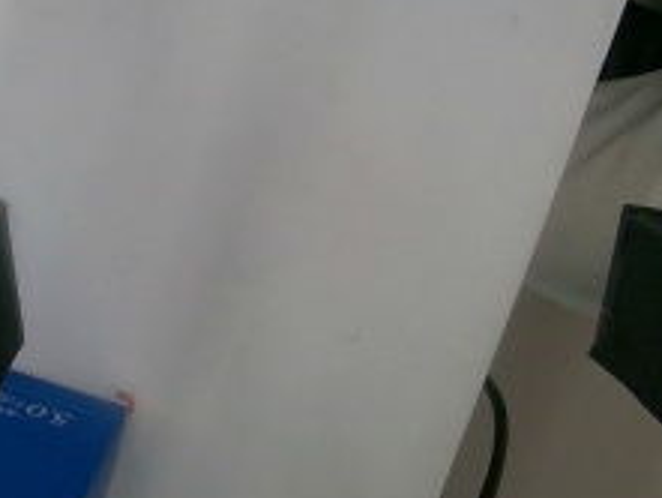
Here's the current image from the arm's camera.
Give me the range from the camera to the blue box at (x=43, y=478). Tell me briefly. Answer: Depth: 21.7 centimetres.
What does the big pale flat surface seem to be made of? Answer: Possibly paper or smooth board
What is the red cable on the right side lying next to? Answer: The cable is black, not red; it's beside the white surface
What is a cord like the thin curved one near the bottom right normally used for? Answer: Carrying power or data
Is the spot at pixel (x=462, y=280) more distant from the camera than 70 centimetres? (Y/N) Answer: N.
